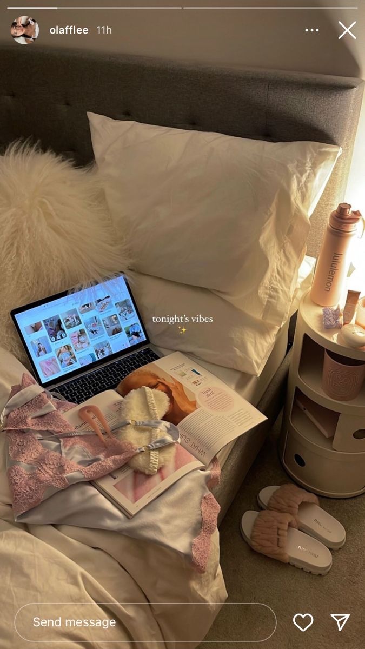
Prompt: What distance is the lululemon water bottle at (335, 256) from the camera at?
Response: 1.87 m

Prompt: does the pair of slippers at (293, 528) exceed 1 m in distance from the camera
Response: yes

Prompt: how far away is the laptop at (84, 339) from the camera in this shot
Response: 1.88 m

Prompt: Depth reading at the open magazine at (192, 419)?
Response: 1.70 m

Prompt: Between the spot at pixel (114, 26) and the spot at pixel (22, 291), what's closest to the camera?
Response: the spot at pixel (22, 291)

